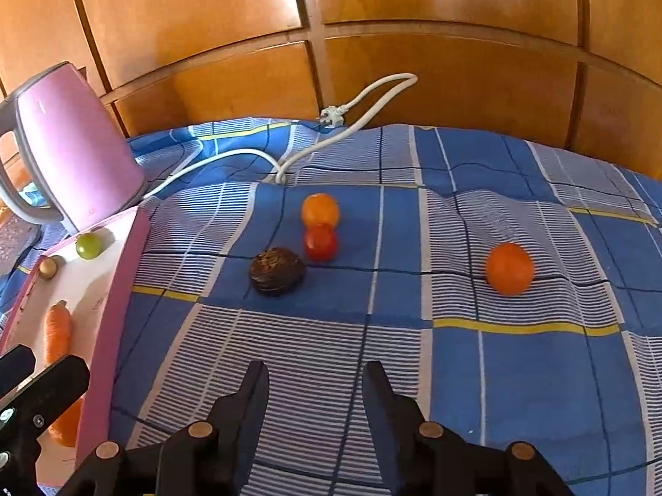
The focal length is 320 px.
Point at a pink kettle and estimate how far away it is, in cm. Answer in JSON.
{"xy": [73, 149], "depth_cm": 27.5}
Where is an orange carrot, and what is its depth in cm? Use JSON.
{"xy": [59, 319], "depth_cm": 22.1}
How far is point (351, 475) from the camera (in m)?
0.144
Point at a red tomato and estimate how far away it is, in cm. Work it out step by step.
Position in the image: (320, 237)
Edge pixels: (320, 225), (320, 261)
Apparent span = 261 − 225 = 36 px
Actual span ≈ 2.9 cm
Depth = focal length × actual span / apparent span = 320 × 2.9 / 36 = 25.8 cm
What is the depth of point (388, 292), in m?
0.226
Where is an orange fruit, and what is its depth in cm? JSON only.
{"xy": [509, 267], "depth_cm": 19.0}
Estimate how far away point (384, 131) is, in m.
0.366
